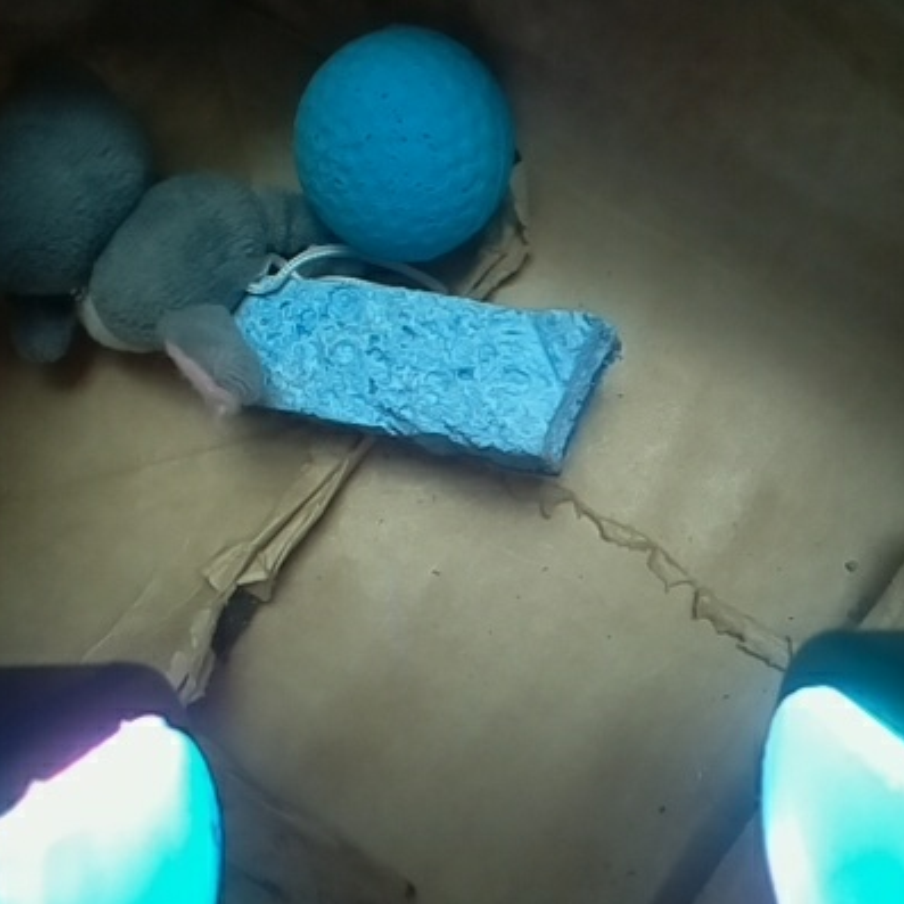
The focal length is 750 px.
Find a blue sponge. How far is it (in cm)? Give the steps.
Position in the image: (458, 376)
Endpoints: (411, 437), (432, 295)
Size in pixels = √((432 − 411)² + (437 − 295)²) = 144 px
Actual size ≈ 2.5 cm
Distance = focal length × actual size / size in pixels = 750 × 2.5 / 144 = 13.0 cm
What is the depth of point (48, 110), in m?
0.126
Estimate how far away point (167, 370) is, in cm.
15.8
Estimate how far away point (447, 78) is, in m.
0.126
